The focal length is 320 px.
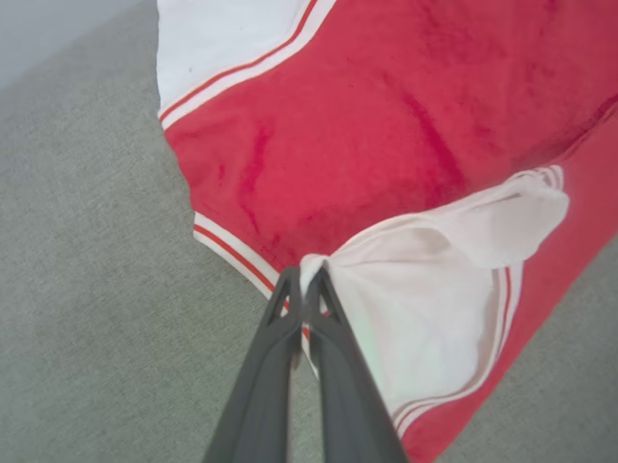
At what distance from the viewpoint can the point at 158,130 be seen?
0.782ft

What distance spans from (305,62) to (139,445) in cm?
27.9

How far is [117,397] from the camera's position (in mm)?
208

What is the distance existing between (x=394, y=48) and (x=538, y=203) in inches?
5.35

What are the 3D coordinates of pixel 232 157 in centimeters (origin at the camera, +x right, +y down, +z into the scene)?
(-5.2, -5.1, 21.4)

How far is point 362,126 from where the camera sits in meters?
0.21

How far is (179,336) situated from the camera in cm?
20.9

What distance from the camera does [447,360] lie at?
0.17 m

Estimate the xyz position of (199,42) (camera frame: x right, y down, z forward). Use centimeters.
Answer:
(-8.1, -14.1, 22.9)

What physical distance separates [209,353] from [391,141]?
18.2 cm

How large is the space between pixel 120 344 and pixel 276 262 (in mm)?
121

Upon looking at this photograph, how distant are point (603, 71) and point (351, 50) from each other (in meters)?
0.17

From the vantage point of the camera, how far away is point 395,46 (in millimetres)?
210

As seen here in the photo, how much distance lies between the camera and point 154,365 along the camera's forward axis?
20.8 cm

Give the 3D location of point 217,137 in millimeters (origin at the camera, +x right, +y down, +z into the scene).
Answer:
(-63, -65, 217)

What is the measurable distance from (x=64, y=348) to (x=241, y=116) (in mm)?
204

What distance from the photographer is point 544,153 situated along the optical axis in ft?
0.64

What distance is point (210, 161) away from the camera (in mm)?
216
